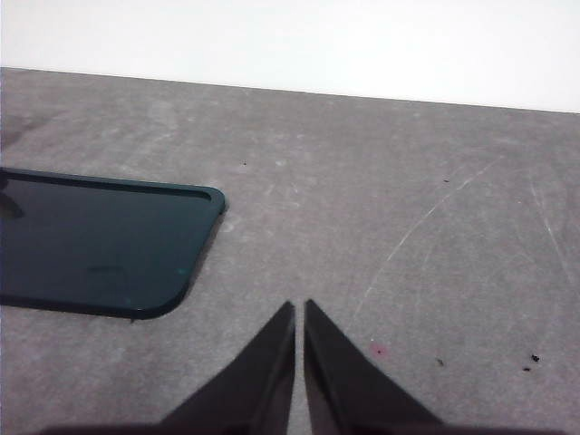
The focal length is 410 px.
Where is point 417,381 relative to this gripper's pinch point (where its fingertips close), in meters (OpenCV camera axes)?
(0.068, 0.066, 0.115)

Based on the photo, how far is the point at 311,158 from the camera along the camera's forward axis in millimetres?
482

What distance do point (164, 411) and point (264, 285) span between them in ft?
0.354

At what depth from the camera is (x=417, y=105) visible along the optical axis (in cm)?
66.6

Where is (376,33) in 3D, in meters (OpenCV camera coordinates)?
(0.121, -0.280, 0.627)

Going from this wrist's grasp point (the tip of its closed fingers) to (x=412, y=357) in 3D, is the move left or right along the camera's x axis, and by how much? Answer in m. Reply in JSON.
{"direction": "right", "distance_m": 0.070}

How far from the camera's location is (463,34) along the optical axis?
0.617 meters

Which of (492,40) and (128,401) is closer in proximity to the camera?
(128,401)

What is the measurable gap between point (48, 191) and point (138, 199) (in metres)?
0.084

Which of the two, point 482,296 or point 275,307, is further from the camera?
point 482,296

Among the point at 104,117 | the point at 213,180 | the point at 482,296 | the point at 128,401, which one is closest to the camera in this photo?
the point at 128,401

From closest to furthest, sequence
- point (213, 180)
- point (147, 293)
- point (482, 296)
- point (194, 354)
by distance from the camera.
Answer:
point (194, 354), point (147, 293), point (482, 296), point (213, 180)

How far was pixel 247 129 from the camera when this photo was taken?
54.4cm

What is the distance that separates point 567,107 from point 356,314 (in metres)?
0.601

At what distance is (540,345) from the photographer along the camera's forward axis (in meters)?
0.266

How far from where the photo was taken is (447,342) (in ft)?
0.864

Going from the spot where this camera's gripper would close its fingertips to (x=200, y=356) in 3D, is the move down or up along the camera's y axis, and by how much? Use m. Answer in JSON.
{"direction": "down", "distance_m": 0.054}

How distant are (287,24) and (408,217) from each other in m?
0.403

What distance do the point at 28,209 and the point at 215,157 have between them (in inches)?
7.48

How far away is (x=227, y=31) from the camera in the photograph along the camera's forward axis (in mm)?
643

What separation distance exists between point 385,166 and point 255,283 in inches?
9.66

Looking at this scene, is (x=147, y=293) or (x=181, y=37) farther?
(x=181, y=37)

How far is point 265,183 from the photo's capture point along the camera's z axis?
0.425 m

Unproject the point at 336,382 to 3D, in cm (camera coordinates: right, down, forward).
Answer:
(0.7, 3.2, 7.8)

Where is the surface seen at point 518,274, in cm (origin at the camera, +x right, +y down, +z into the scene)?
(17.5, 4.6, 32.5)

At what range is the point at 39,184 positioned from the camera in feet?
1.279

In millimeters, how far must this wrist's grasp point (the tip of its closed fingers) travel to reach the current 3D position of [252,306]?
163
